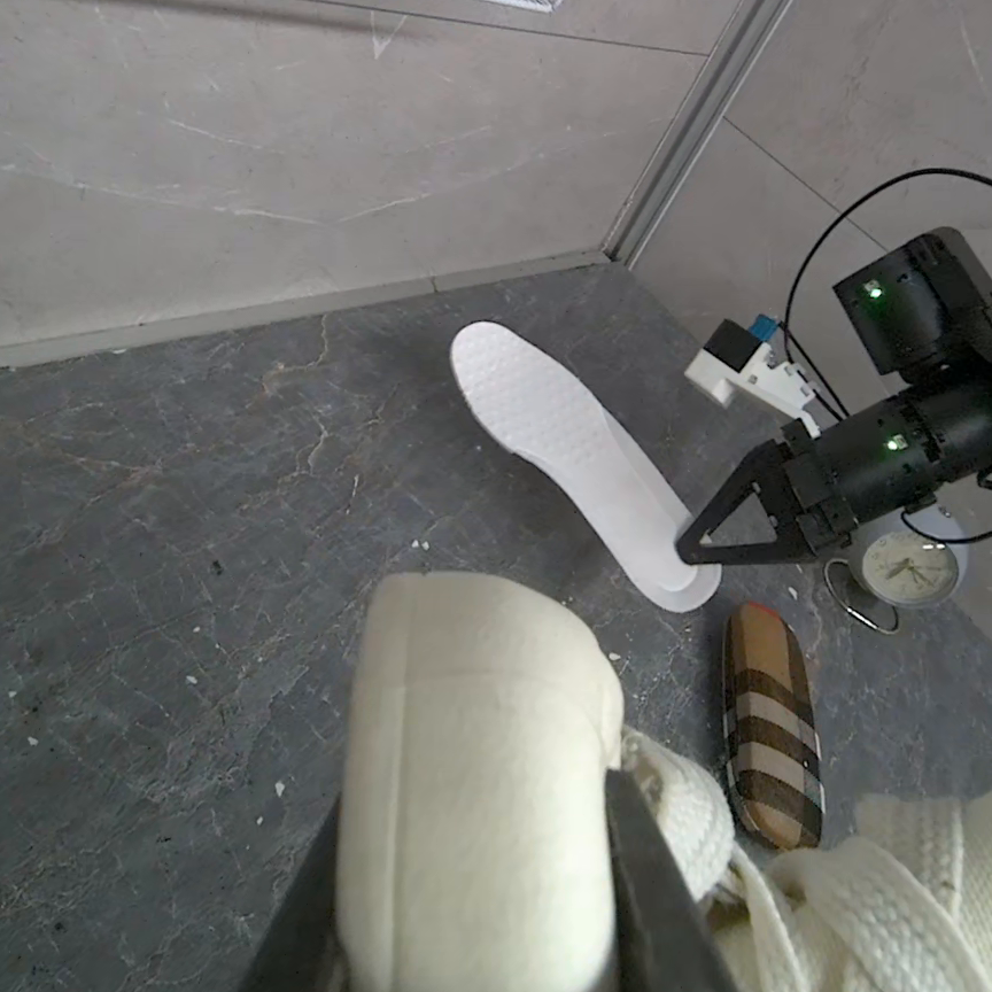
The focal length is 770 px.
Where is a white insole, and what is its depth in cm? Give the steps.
Pixel: (541, 413)
Edges: (460, 331), (713, 591)
Span in pixels = √((713 - 460)² + (591 - 331)²) = 363 px
Physical span ≈ 23.8 cm
Distance from the camera = focal length · physical span / span in pixels = 770 · 23.8 / 363 = 50.5 cm
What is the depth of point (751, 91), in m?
0.839
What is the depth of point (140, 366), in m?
0.522
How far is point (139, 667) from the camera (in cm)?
39.3
